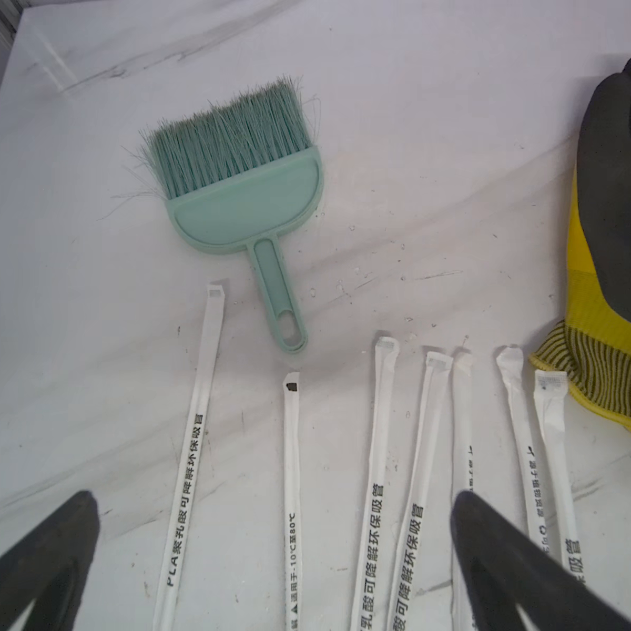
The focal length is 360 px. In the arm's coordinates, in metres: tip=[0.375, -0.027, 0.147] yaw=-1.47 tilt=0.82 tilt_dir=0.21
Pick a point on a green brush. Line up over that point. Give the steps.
Green brush: pixel (236, 165)
Spot straight below the gripper: (305, 476)
Error right in the image ≈ -0.045 m
Error up in the image ≈ 0.204 m
Image right, in the arm's axes = (cos(yaw), sin(yaw)) = (cos(-1.47), sin(-1.47)) = (0.101, -0.995)
Image up, in the arm's axes = (-sin(yaw), cos(yaw)) = (0.995, 0.101)
Move = error right × image right + error up × image up = -0.045 × (0.101, -0.995) + 0.204 × (0.995, 0.101) = (0.198, 0.065) m
Target = tip + move = (0.375, -0.027) + (0.198, 0.065) = (0.573, 0.038) m
Length of the move = √(0.198² + 0.065²) = 0.208 m
Already lined up (within 0.02 m)? 0.208 ≥ 0.02, so no
